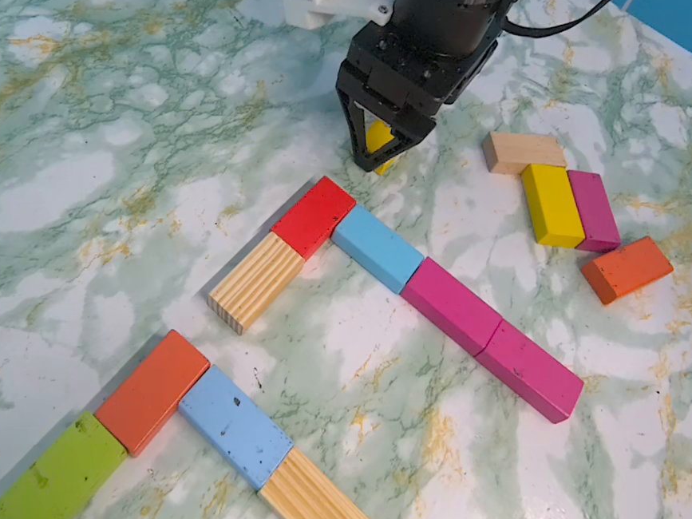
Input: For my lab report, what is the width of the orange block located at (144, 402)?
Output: about 1.2in
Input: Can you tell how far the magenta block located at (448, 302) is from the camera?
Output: about 13.7in
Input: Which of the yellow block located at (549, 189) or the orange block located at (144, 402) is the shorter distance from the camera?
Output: the orange block
